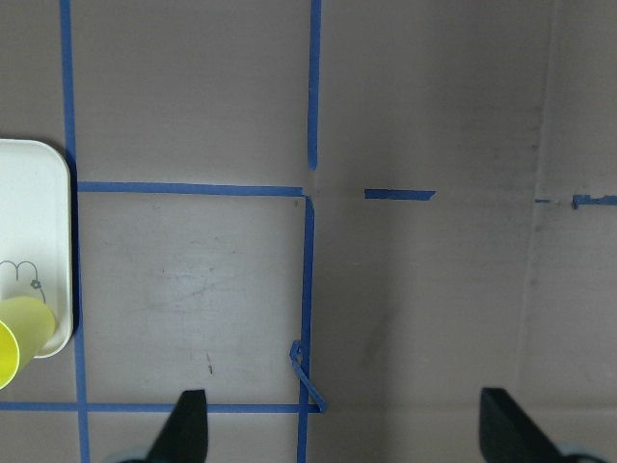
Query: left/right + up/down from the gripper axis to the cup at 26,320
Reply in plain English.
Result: Move the gripper 27.7 centimetres to the left and 5.0 centimetres down.
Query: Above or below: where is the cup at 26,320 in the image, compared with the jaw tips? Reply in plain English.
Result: In the image, the cup at 26,320 is above the jaw tips.
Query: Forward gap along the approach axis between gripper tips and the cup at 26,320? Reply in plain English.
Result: Roughly 24.9 centimetres ahead of the tips.
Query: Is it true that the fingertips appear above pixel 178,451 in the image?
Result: Yes.
